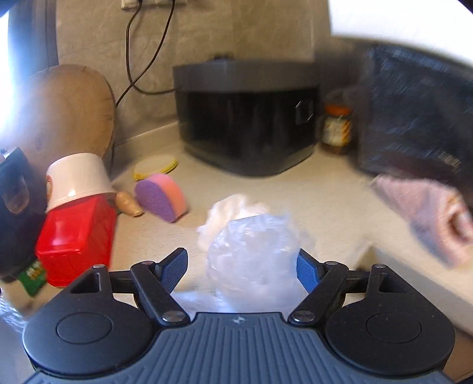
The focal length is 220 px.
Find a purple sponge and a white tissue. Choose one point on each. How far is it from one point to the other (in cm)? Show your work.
Purple sponge: at (161, 198), depth ~ 30.7 cm
White tissue: at (233, 213), depth ~ 28.0 cm
Offset in the image plane ~ 10.8 cm
Depth offset = 30.7 - 28.0 = 2.7 cm
Straight-line distance = sqrt(offset in the image plane**2 + depth offset**2) = sqrt(10.8**2 + 2.7**2) = 11.1 cm
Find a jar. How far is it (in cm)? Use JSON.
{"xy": [337, 130], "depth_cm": 45.2}
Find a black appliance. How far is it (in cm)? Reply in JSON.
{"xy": [245, 118], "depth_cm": 35.9}
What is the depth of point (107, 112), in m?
0.381
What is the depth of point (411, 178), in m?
0.298
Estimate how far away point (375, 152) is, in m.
0.349
